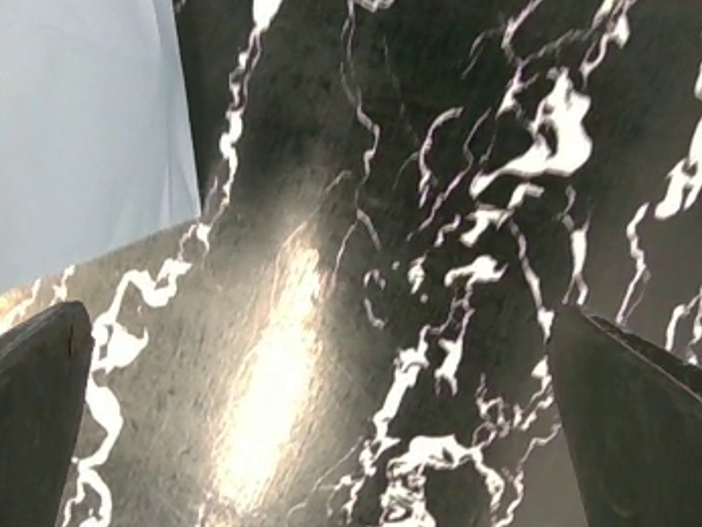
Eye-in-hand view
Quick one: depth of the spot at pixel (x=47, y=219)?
about 178 mm

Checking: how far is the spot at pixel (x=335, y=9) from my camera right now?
about 308 mm

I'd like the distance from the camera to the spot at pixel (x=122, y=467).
about 341 mm

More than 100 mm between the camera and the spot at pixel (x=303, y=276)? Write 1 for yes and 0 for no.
1

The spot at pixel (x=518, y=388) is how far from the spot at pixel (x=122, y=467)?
about 170 mm

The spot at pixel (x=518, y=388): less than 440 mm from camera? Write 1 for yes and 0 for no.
1

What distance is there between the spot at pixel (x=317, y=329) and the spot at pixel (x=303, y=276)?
about 23 mm

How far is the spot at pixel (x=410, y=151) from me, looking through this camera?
about 316 mm

